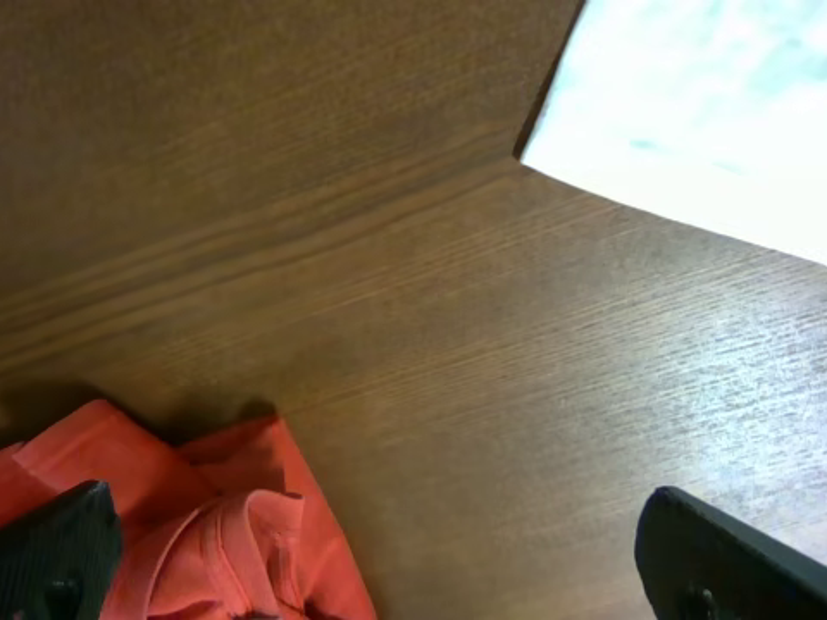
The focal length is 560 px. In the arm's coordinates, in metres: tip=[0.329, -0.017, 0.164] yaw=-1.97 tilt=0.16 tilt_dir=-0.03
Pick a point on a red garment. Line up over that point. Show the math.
Red garment: pixel (235, 548)
Going straight down, the gripper lands at: (400, 279)
Error right in the picture ≈ -0.066 m
Error up in the picture ≈ -0.105 m
Picture right, in the arm's axes = (cos(yaw), sin(yaw)) = (cos(-1.97), sin(-1.97)) = (-0.389, -0.921)
Picture up, in the arm's axes = (-sin(yaw), cos(yaw)) = (0.921, -0.389)
Move = error right × picture right + error up × picture up = -0.066 × (-0.389, -0.921) + (-0.105) × (0.921, -0.389) = (-0.071, 0.102) m
Target = tip + move = (0.329, -0.017) + (-0.071, 0.102) = (0.258, 0.085) m
Distance to move = √((-0.071)² + 0.102²) = 0.124 m
Already lined up (within 0.02 m)? 0.124 ≥ 0.02, so no
